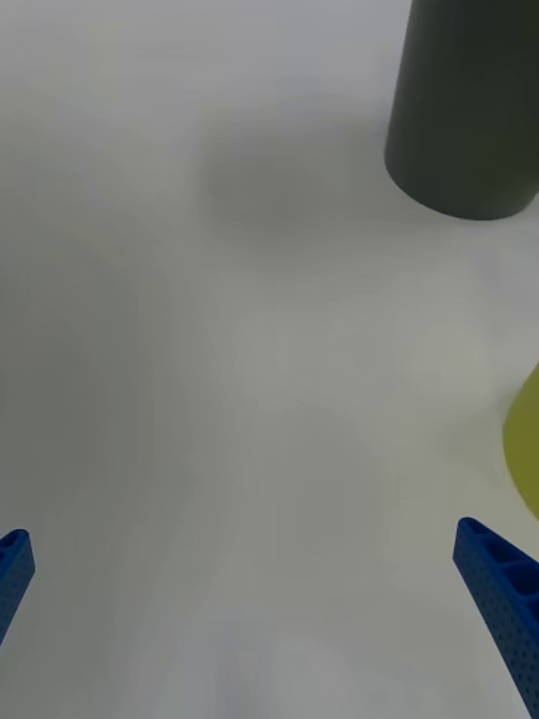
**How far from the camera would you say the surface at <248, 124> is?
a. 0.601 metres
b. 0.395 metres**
a

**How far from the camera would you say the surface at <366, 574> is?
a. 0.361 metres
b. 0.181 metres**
a

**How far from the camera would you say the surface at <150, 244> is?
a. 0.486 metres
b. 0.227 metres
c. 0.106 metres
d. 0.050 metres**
a

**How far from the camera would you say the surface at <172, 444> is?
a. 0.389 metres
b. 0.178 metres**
a

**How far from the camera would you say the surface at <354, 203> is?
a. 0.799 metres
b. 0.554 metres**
b

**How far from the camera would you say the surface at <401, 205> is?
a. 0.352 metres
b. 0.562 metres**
b

